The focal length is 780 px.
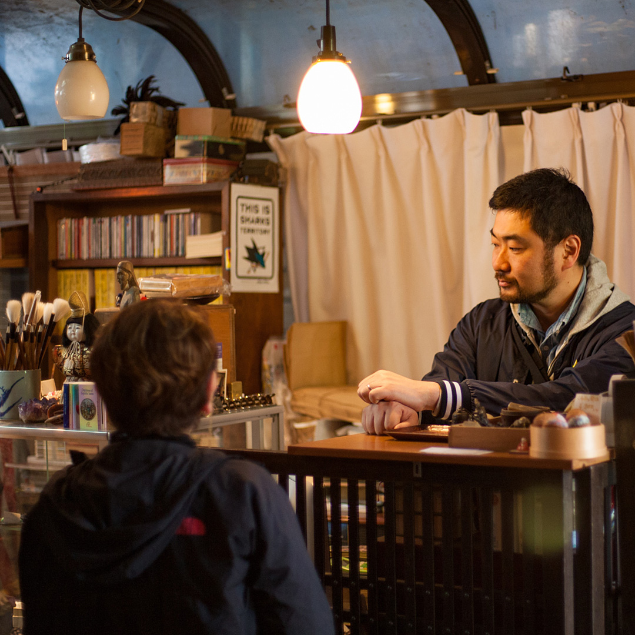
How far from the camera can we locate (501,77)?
405 cm

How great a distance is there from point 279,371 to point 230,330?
1.37 metres

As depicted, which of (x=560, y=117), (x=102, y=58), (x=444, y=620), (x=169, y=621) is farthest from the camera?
(x=102, y=58)

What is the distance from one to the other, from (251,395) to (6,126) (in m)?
3.67

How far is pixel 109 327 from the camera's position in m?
1.12

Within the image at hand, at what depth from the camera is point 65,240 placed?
15.5 feet

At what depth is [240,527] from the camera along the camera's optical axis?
41.3 inches

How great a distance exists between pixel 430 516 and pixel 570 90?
112 inches

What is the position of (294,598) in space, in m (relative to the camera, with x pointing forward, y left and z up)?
(1.06, 0.03, -0.38)

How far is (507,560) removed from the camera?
4.72ft

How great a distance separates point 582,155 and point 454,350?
1.66 metres

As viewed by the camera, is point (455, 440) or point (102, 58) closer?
point (455, 440)

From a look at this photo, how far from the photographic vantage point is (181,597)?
1071 mm

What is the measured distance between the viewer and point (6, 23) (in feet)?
15.8

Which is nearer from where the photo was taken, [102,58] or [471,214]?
[471,214]

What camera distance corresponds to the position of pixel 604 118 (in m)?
3.63

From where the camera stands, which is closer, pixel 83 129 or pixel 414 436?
pixel 414 436

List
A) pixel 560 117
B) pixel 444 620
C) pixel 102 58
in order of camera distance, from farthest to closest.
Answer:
pixel 102 58 → pixel 560 117 → pixel 444 620

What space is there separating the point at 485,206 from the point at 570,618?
2.77 m

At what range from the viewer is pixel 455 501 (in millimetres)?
1686

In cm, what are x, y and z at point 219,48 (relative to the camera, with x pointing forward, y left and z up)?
(468, 58, 160)

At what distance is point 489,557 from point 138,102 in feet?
11.1

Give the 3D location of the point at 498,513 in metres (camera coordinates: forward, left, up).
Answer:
(2.03, -0.47, -0.51)
